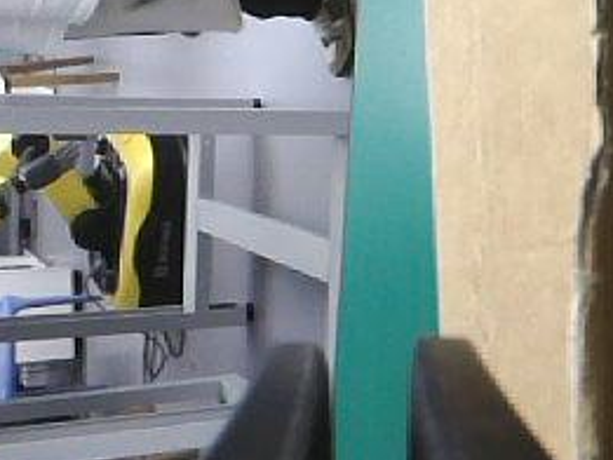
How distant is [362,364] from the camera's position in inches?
27.20

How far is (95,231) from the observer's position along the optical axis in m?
3.791

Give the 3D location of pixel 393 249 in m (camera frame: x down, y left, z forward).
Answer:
(0.011, -0.049, 0.652)

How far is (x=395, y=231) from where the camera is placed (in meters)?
0.649

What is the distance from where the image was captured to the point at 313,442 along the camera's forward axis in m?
0.098

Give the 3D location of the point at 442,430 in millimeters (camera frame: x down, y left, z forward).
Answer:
(16, -11, 97)

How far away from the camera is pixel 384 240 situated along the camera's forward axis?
0.661 metres

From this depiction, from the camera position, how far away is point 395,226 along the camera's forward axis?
2.128 ft

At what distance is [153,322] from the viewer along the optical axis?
3351 millimetres

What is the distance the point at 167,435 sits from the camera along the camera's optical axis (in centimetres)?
320.8

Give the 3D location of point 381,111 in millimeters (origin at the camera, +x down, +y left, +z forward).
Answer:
(-68, -43, 661)

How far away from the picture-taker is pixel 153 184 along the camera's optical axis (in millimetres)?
3435
